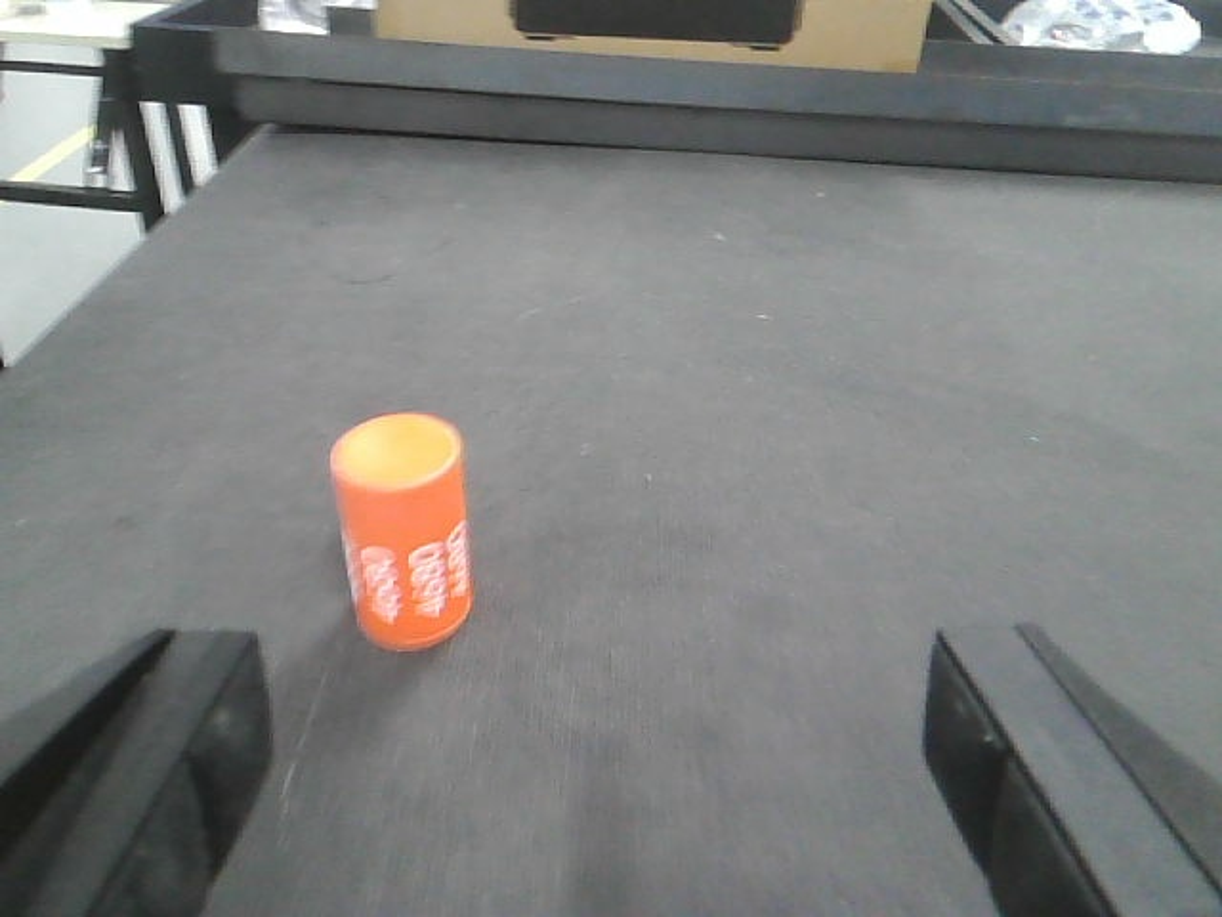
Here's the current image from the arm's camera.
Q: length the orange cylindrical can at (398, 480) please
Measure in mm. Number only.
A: 88
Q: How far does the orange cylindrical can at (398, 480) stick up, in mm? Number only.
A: 79
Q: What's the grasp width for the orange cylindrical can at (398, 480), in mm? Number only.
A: 44
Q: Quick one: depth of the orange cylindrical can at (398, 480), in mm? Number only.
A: 322
